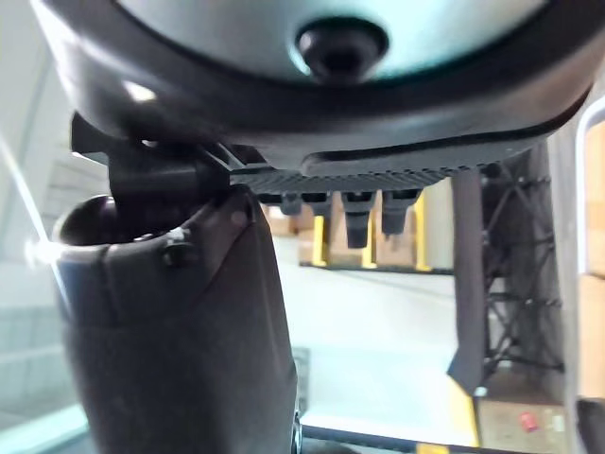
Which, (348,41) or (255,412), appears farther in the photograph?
(255,412)

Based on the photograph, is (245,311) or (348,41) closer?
(348,41)

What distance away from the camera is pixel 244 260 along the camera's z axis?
0.227ft

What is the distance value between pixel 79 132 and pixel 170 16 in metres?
0.039

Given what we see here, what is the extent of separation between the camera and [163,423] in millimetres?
60

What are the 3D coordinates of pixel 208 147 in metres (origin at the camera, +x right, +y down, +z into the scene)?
(-0.023, -0.020, 0.066)

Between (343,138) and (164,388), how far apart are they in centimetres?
6.3

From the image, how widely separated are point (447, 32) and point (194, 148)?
0.053 m

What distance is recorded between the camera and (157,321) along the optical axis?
54 mm

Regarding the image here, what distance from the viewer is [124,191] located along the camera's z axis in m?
0.064

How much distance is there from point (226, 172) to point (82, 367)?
5.1 cm

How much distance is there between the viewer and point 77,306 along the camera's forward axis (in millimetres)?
54

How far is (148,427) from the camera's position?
61mm

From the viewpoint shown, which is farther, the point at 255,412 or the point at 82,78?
the point at 255,412

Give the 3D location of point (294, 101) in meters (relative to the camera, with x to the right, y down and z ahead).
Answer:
(-0.003, -0.025, 0.055)

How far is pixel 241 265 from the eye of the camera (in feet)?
0.223

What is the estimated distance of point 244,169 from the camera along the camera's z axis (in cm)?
8.3

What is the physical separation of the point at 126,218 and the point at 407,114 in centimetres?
6.5

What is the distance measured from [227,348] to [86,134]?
0.192 feet

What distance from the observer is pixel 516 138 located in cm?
6.0

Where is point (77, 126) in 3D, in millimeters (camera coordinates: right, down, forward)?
(-54, -25, 67)
